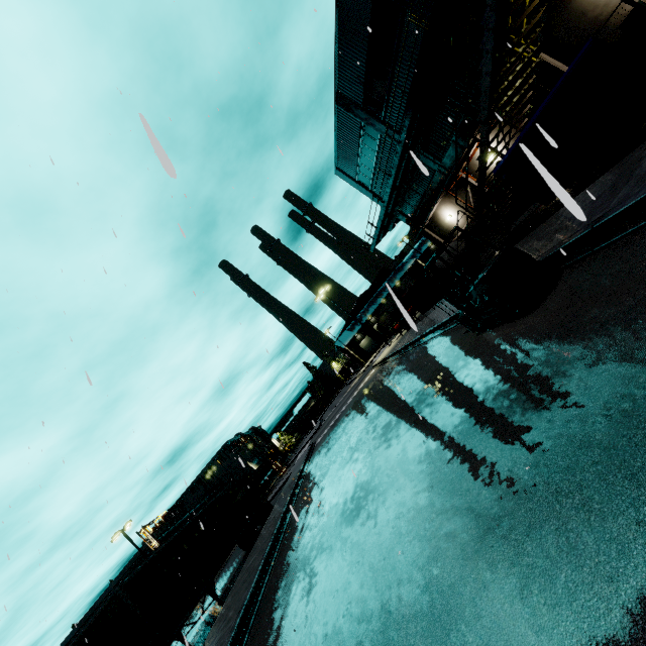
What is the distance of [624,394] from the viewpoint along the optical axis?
9.71 ft

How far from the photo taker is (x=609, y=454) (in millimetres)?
2658

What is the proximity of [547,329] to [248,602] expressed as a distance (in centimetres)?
1060

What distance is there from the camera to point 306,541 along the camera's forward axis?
30.6 feet

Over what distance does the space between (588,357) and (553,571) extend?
245 cm

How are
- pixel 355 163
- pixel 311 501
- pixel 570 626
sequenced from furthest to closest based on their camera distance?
pixel 355 163
pixel 311 501
pixel 570 626

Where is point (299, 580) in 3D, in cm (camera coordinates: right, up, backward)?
(-54, -591, -741)

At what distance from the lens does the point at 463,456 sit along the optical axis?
4.75 meters

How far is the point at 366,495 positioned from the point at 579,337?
5485 millimetres

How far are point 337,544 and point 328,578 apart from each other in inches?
35.0

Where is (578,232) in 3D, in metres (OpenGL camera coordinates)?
(4.95, 1.75, -6.25)

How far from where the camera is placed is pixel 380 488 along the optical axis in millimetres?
7000

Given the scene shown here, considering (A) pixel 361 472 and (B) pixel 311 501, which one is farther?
(B) pixel 311 501

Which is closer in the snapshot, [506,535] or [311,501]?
[506,535]

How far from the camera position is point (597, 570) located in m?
2.13

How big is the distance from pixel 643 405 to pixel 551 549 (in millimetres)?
1415

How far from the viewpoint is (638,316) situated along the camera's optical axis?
3.54m

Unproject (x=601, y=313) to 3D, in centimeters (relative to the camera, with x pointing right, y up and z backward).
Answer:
(363, 13, -421)

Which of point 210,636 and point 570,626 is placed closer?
point 570,626

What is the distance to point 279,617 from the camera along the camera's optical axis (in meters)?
6.89

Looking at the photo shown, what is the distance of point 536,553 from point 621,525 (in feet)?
2.31

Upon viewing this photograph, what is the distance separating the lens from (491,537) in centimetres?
316

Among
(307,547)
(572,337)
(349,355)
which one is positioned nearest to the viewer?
(572,337)
